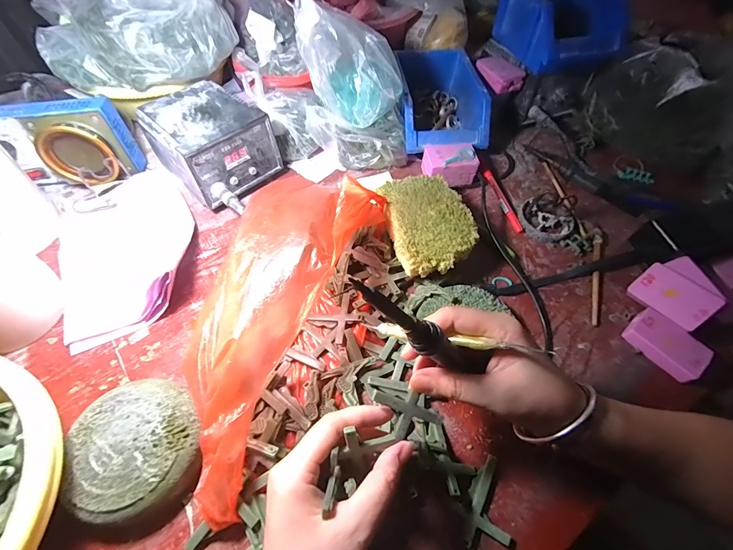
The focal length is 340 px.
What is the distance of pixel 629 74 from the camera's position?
45.9 cm

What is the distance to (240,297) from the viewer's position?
0.889 feet

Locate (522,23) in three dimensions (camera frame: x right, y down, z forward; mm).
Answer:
(223, -360, 483)

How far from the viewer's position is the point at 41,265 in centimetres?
35.5

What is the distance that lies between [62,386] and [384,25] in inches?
25.14

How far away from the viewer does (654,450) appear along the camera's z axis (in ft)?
0.812

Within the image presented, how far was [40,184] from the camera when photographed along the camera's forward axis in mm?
443

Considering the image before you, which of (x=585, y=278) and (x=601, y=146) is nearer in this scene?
(x=585, y=278)

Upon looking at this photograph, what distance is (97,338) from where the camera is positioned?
344mm

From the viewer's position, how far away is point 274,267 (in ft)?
0.906

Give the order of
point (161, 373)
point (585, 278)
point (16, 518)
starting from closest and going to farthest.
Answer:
point (16, 518), point (161, 373), point (585, 278)

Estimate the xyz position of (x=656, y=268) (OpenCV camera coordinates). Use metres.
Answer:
(0.326, -0.007, 0.379)

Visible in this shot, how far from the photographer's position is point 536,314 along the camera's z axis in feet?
1.236

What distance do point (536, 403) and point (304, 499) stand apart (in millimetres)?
161

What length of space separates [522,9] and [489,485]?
0.597 metres

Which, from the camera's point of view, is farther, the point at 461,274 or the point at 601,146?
the point at 601,146

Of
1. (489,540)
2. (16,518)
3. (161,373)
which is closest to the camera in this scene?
(16,518)

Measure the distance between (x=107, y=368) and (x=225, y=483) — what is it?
182 mm

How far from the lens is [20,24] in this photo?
83.5 centimetres

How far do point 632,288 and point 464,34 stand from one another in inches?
18.06

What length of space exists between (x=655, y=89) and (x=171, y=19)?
24.85 inches

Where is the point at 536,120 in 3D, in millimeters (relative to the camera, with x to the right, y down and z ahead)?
(265, -242, 527)
